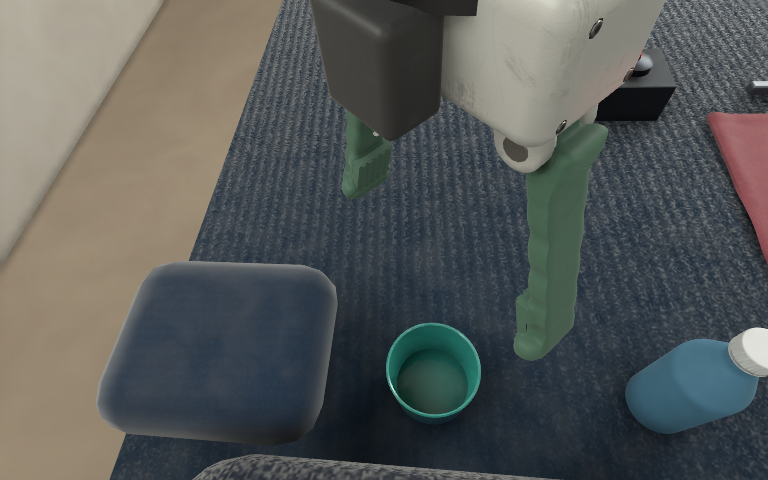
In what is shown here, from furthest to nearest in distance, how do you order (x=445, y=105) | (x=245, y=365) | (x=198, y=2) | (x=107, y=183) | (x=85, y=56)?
(x=198, y=2), (x=85, y=56), (x=107, y=183), (x=445, y=105), (x=245, y=365)

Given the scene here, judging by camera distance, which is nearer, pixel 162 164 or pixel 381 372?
pixel 381 372

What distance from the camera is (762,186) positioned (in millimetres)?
590

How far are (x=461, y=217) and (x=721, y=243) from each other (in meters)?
0.33

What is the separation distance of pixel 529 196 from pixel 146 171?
1.86 metres

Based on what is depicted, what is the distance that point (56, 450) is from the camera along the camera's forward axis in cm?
118.1

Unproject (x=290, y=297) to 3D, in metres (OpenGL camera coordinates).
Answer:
(-0.092, -0.056, -0.428)

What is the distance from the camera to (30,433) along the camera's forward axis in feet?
3.97

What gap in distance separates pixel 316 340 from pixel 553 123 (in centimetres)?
35.0

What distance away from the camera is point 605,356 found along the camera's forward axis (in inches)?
19.55

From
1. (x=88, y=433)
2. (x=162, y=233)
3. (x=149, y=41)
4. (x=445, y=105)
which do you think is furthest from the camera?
(x=149, y=41)

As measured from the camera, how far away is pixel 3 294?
4.787 ft

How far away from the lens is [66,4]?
5.775 ft

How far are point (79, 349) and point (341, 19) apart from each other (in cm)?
157.8

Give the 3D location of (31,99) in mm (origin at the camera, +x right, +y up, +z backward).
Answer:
(-1305, 520, -1619)

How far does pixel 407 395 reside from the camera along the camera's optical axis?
48.2cm

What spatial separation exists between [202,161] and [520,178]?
4.676 feet

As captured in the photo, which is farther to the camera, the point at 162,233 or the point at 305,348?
the point at 162,233

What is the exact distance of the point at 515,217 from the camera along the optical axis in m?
0.61

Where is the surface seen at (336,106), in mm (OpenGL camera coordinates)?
(-82, 231, -755)

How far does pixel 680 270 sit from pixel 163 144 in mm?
1824

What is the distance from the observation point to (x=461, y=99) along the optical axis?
4.88 inches

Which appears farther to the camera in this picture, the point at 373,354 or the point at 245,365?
the point at 373,354
